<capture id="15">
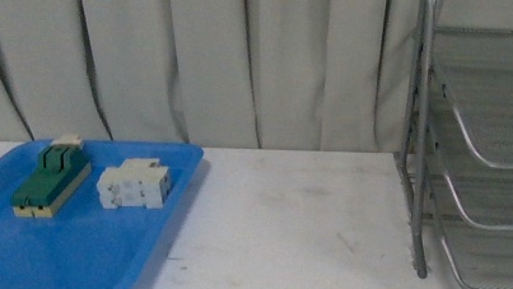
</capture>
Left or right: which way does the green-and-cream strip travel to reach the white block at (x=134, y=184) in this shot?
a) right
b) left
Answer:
a
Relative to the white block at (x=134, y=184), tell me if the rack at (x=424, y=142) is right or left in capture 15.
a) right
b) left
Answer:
a
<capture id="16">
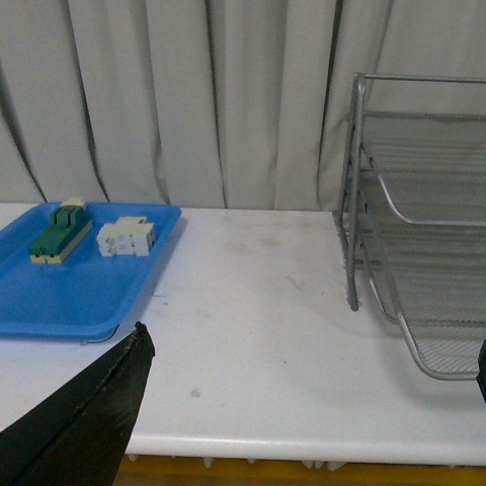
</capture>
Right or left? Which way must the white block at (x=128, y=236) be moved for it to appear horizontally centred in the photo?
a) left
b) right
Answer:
b
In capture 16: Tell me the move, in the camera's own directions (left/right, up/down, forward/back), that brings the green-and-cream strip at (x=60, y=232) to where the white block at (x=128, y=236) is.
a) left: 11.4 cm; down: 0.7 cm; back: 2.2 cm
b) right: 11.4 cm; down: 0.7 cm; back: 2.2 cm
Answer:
b
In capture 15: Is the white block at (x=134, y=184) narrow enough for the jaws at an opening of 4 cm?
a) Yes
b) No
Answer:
b
